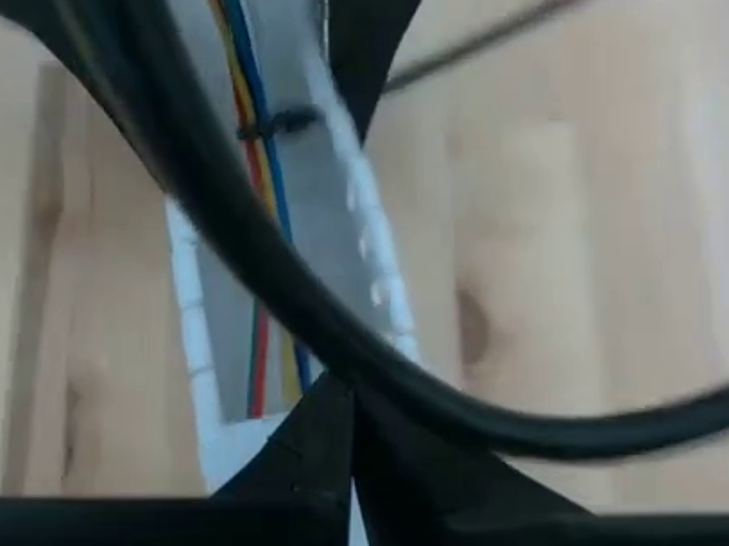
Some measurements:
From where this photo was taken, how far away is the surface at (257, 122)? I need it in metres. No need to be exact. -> Roughly 0.14 m.
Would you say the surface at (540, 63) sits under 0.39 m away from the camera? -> Yes.
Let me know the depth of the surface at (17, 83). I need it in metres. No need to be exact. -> Roughly 0.18 m.
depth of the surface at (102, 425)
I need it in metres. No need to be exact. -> Roughly 0.15 m.
